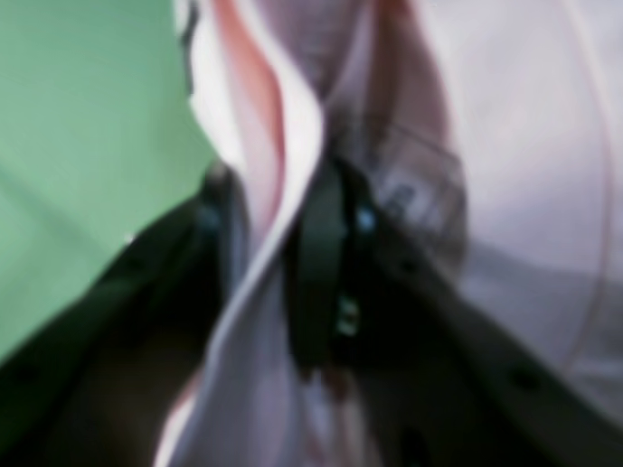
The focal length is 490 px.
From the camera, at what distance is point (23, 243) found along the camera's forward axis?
185 mm

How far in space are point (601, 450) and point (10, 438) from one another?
0.064 m

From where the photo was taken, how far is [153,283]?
8.0 cm

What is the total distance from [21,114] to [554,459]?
0.638 ft

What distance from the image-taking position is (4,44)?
17.1cm

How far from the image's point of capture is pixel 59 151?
17.3cm

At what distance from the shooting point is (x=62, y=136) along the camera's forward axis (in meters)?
0.171

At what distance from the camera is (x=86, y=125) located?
0.167 m

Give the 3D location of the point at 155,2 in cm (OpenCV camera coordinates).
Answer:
(-4.9, -7.3, 14.9)

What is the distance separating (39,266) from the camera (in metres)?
0.183

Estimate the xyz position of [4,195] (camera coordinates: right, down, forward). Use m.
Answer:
(-0.122, -0.015, 0.185)

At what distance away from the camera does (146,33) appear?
5.99 inches

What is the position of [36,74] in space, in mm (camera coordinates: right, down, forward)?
(-101, -58, 171)

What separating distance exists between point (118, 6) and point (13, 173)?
0.261ft

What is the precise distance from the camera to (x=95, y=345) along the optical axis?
0.066 meters
